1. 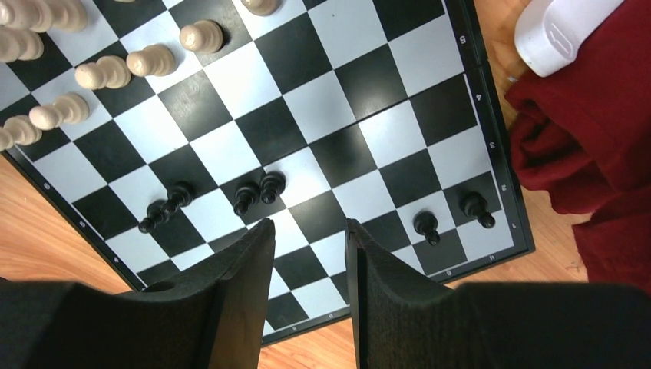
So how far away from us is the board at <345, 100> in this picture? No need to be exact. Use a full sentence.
The board at <345, 100> is at a depth of 19 cm.
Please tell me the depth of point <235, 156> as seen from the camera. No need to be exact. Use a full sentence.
In camera coordinates, point <235, 156> has a depth of 20 cm.
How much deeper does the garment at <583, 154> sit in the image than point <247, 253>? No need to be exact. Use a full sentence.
Taking point <247, 253> as the reference, the garment at <583, 154> is farther away by 7 cm.
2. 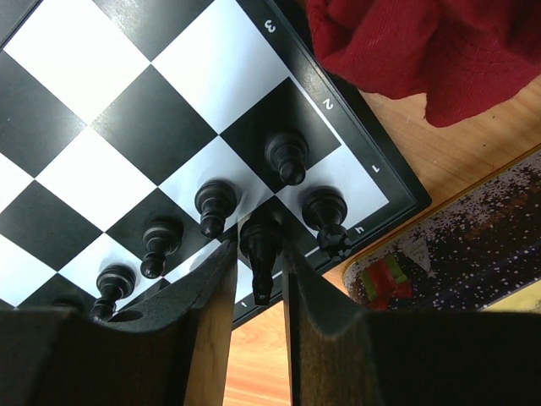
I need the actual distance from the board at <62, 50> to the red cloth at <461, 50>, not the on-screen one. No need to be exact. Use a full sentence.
The straight-line distance between the board at <62, 50> and the red cloth at <461, 50> is 12 cm.
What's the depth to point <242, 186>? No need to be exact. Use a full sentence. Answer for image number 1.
The distance between the lens and point <242, 186> is 21 cm.
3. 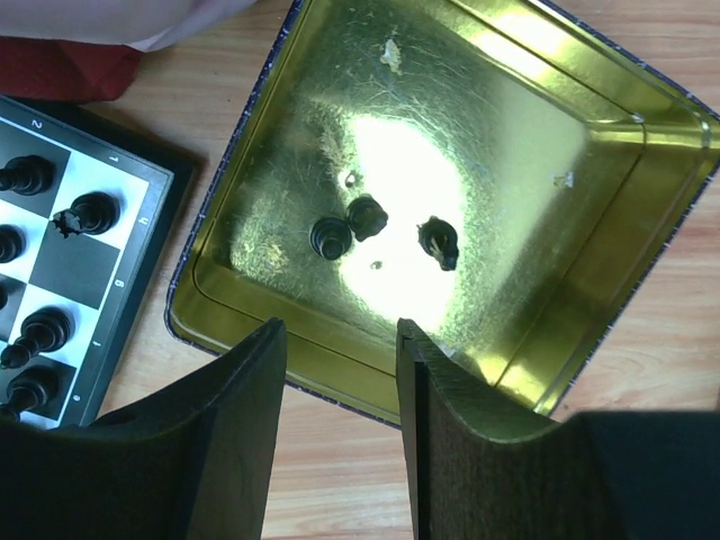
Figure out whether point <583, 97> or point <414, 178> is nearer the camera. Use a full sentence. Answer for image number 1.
Out of point <414, 178> and point <583, 97>, closest to the camera is point <583, 97>.
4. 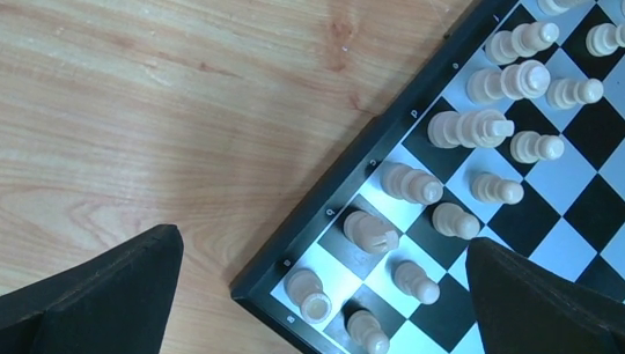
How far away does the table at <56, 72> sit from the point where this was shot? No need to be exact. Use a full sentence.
Looking through the camera, the table at <56, 72> is about 23 cm away.
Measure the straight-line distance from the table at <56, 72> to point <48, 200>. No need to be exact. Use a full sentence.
The table at <56, 72> and point <48, 200> sit about 6 cm from each other.
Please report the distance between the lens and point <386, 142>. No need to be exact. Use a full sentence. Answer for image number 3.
The estimated depth of point <386, 142> from the camera is 22 cm.
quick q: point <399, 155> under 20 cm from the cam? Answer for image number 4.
No.
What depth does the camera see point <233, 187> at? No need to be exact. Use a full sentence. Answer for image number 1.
The depth of point <233, 187> is 21 cm.
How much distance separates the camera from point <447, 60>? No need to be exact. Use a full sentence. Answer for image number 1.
Looking through the camera, point <447, 60> is about 18 cm away.
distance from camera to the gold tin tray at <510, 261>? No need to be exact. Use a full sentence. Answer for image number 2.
Looking through the camera, the gold tin tray at <510, 261> is about 13 cm away.
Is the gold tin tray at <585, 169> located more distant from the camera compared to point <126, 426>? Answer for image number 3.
Yes.
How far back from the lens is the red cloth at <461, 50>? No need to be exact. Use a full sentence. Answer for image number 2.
The distance between the camera and the red cloth at <461, 50> comes out to 10 cm.
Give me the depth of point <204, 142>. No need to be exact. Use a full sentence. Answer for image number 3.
The picture puts point <204, 142> at a depth of 22 cm.
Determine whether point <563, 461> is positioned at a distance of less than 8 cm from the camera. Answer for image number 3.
Yes.
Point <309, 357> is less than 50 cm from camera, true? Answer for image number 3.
Yes.
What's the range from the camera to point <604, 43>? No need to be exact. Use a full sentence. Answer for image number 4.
The camera depth at point <604, 43> is 25 cm.
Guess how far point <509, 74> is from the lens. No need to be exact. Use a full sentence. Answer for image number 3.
In camera coordinates, point <509, 74> has a depth of 22 cm.
